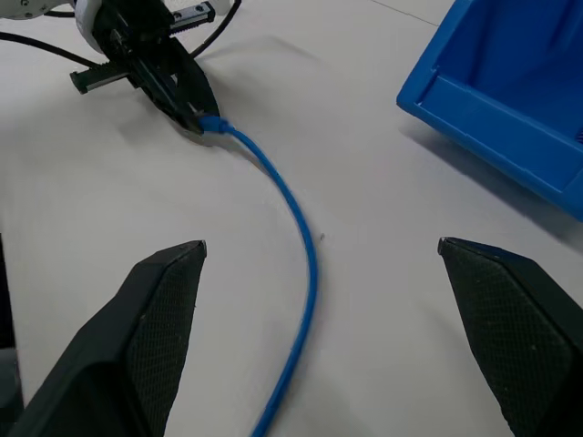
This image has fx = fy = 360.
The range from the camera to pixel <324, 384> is 151 mm.
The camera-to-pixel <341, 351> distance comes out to 158 mm.
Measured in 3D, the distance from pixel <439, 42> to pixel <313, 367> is 179 mm.
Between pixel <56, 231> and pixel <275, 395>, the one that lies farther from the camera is pixel <56, 231>.
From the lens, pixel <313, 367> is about 156 mm away.
